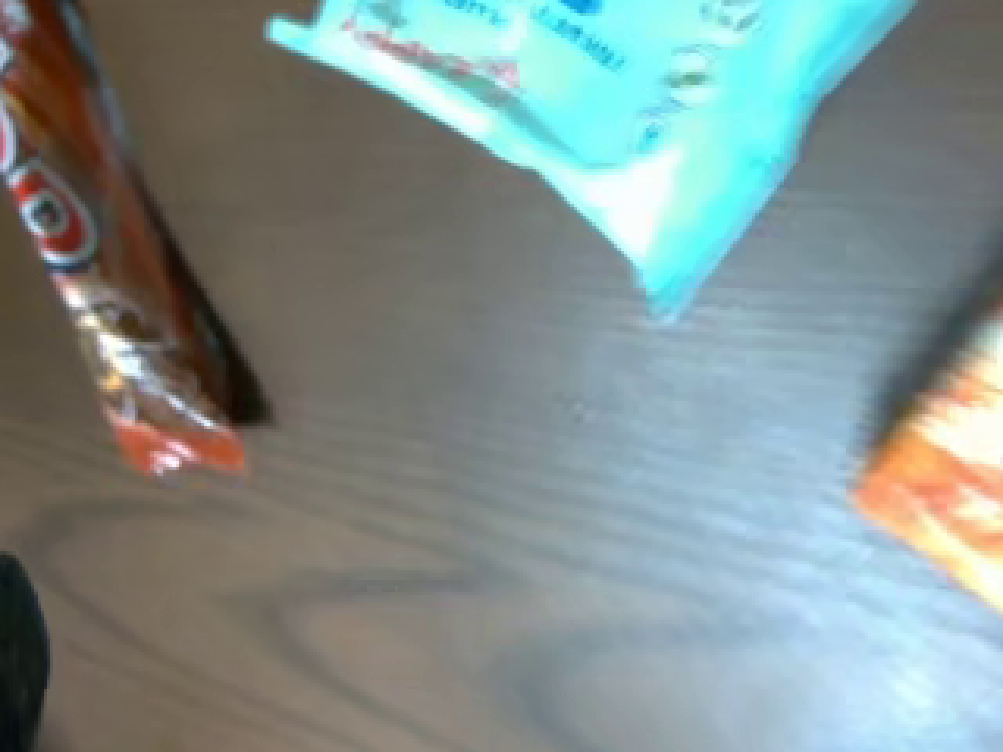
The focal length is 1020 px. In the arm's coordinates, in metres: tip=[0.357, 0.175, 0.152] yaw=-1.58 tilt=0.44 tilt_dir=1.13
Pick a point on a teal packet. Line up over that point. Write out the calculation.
Teal packet: at (556, 4)
Spot straight below the gripper: (813, 236)
Error right in the picture ≈ -0.052 m
Error up in the picture ≈ 0.054 m
Picture right, in the arm's axes = (cos(yaw), sin(yaw)) = (cos(-1.58), sin(-1.58)) = (-0.009, -1.000)
Picture up, in the arm's axes = (-sin(yaw), cos(yaw)) = (1.000, -0.009)
Move = error right × picture right + error up × picture up = -0.052 × (-0.009, -1.000) + 0.054 × (1.000, -0.009) = (0.054, 0.052) m
Target = tip + move = (0.357, 0.175) + (0.054, 0.052) = (0.411, 0.227) m
Distance to move = √(0.054² + 0.052²) = 0.075 m
Lined up before the move (within 0.02 m)? 0.075 ≥ 0.02, so no
